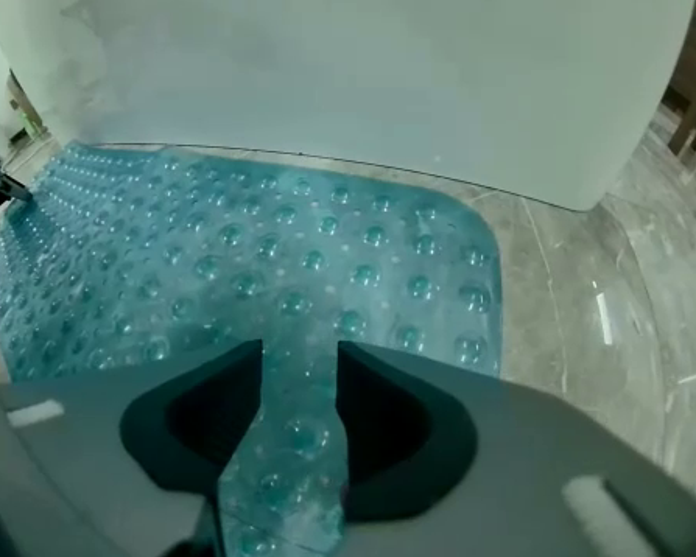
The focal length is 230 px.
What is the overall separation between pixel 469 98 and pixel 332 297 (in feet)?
0.713

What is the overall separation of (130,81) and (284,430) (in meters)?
0.485

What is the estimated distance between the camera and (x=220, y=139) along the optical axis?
262 mm

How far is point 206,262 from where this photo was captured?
192 mm

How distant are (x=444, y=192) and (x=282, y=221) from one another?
0.587 feet

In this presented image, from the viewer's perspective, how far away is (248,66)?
17.0 centimetres

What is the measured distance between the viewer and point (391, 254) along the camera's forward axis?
0.684 feet

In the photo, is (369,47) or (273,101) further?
(273,101)

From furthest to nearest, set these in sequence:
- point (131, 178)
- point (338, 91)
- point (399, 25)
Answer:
point (131, 178), point (338, 91), point (399, 25)

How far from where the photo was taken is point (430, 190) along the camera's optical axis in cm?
24.6

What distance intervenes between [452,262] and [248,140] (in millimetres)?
283

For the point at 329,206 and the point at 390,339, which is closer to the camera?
the point at 390,339

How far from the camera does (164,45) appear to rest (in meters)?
0.141

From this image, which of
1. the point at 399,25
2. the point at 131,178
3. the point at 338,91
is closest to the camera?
the point at 399,25

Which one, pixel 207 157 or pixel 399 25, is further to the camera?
pixel 207 157

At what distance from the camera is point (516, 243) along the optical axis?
0.225 m

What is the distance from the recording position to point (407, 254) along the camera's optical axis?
0.209 m

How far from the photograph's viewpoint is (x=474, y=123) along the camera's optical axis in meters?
0.192

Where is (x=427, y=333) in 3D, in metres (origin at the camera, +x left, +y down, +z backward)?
(-0.060, 0.042, -0.180)

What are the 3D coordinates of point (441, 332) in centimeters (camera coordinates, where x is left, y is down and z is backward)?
(-7.1, 4.2, -18.1)

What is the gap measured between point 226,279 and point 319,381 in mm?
113

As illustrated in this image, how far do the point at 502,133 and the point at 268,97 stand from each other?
0.251 meters

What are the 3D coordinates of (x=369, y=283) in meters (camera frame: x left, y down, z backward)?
(-0.018, 0.005, -0.195)
